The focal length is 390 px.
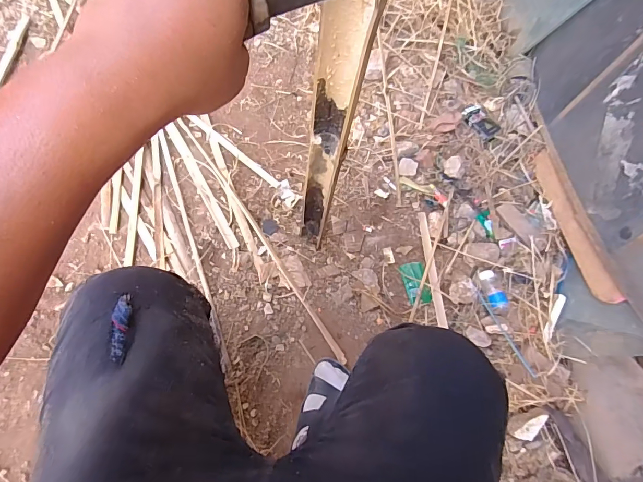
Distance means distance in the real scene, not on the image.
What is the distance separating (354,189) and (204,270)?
0.439m

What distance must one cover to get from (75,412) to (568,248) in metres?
1.012

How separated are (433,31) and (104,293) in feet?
4.137

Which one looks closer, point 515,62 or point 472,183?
point 472,183

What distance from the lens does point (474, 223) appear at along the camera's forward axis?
100.7cm

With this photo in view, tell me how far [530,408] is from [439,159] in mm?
630

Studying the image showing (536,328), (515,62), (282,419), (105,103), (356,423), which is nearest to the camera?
(105,103)

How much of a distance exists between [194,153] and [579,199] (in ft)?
3.063

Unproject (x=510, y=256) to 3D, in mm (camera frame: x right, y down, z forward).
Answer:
(444, 35, 961)

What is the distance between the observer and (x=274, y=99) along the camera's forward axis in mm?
1155

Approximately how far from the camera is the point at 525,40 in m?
1.267

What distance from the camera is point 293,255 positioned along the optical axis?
92.1 centimetres

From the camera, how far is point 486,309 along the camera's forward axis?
3.002 ft

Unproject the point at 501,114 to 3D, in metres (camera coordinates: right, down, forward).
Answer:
(0.508, -0.362, 1.141)

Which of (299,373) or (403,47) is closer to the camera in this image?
(299,373)

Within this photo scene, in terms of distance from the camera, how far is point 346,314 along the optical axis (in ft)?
2.899

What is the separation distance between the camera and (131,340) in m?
0.400

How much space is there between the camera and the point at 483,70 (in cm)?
123.6

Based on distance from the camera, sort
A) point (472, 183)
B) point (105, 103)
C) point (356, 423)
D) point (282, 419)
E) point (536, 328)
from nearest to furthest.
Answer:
point (105, 103) < point (356, 423) < point (282, 419) < point (536, 328) < point (472, 183)

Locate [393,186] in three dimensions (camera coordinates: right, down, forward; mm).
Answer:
(189, -146, 1049)

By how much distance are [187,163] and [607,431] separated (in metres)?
1.099

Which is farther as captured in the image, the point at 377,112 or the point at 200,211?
the point at 377,112

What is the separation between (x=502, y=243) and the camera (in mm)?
975
